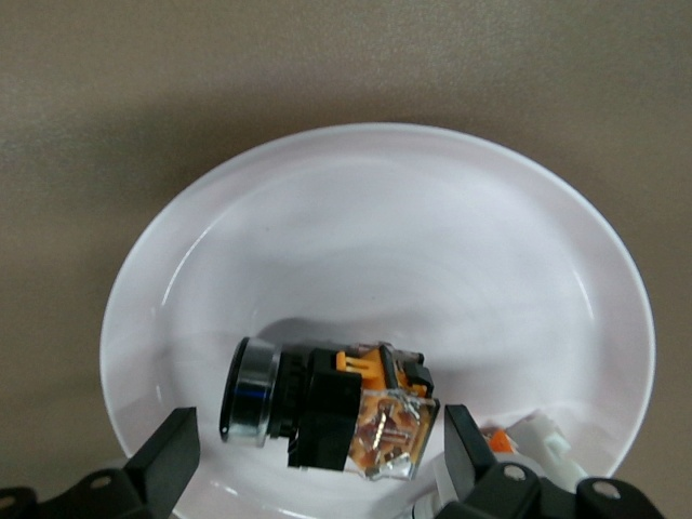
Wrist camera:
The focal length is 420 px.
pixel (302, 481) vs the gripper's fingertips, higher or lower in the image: Lower
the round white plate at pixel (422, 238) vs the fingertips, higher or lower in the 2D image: Higher
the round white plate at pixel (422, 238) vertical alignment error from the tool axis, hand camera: Up by 0.070 m
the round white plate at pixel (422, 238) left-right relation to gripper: Right
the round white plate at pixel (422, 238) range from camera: 0.136 m
